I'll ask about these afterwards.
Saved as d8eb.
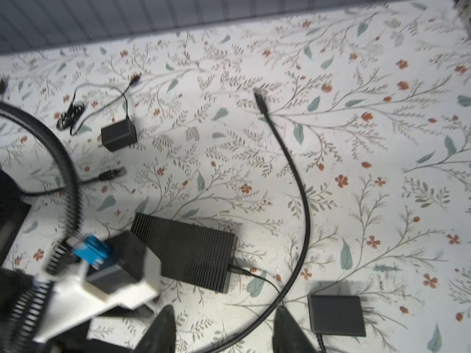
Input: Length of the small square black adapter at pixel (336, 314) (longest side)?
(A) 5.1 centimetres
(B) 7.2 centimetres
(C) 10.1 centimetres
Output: A
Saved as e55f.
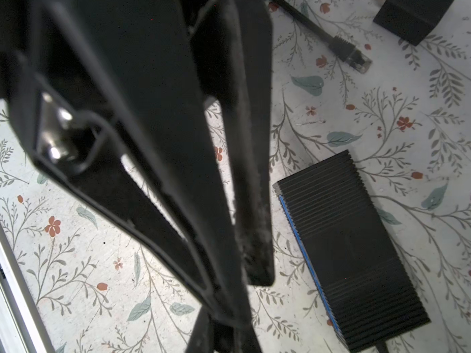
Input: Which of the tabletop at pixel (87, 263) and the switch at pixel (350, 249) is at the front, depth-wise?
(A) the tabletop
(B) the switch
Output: B
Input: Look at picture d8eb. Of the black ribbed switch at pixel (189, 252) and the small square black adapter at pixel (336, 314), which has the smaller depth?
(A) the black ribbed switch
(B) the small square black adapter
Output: B
